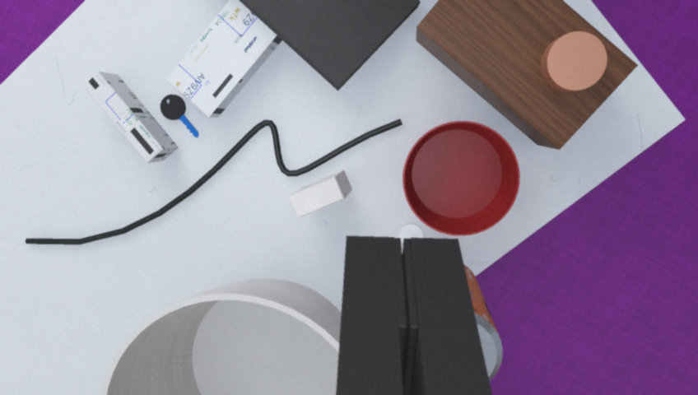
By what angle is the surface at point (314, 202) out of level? about 0 degrees
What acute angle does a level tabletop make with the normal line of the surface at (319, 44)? about 71 degrees
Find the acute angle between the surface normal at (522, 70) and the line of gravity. about 0 degrees
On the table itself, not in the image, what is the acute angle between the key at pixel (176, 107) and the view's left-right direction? about 33 degrees
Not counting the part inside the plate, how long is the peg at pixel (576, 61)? about 2 centimetres
